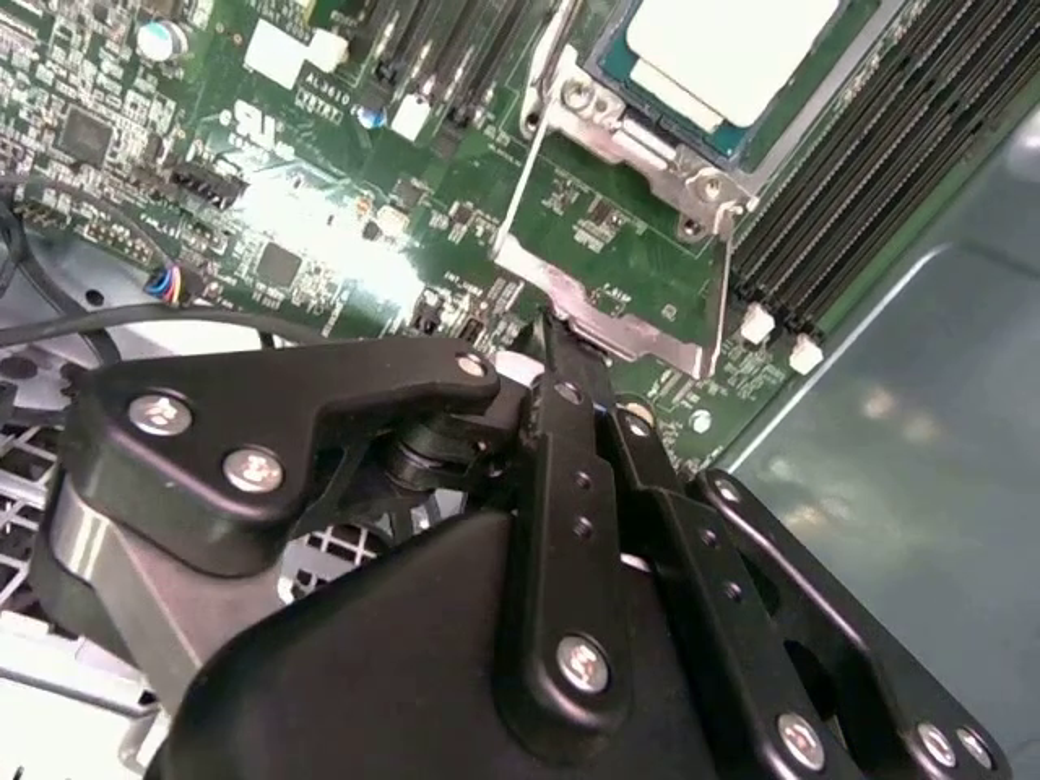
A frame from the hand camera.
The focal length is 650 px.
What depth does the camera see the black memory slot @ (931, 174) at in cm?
18.6 centimeters
